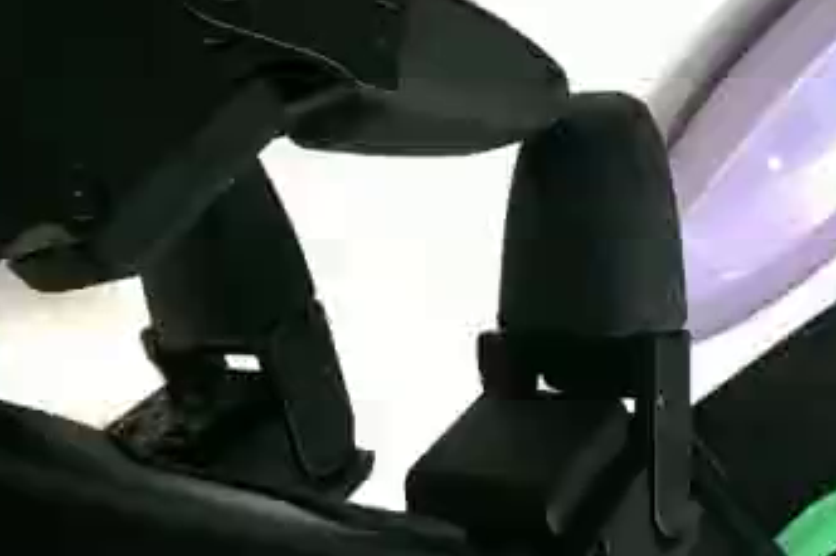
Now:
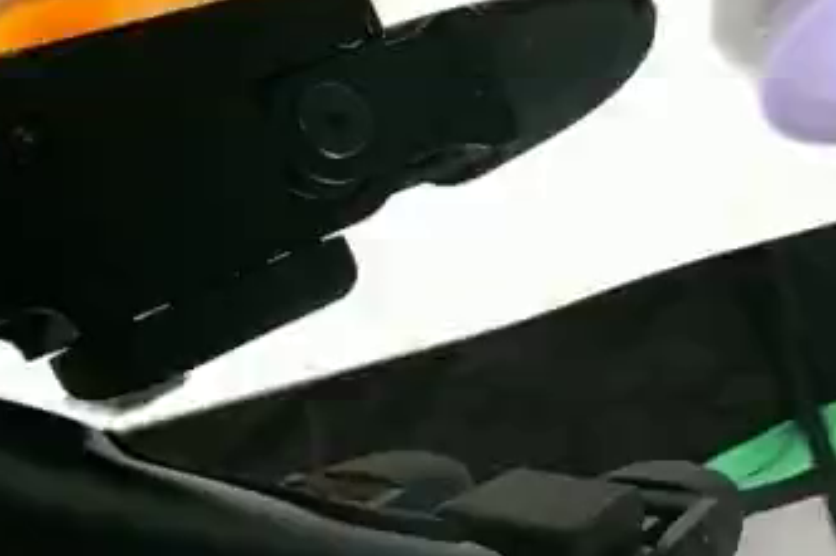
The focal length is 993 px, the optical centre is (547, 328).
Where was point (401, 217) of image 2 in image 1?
hidden
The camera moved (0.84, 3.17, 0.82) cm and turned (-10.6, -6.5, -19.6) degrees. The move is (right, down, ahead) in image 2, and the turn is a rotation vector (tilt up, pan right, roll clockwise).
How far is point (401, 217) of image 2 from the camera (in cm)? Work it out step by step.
Same point in image 1: hidden, so can't triangulate
Depth by eye ≈ 39.3 cm
